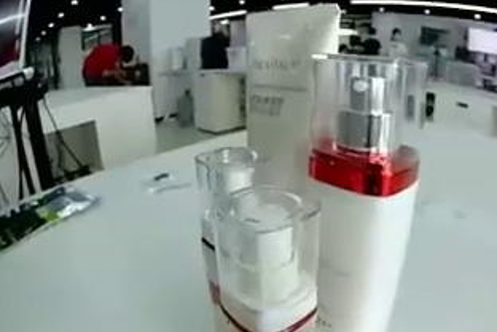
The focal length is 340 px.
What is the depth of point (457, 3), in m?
4.40
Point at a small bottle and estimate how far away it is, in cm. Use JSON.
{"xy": [268, 227], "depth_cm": 9.2}
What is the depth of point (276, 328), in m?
0.10
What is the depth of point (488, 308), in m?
0.22
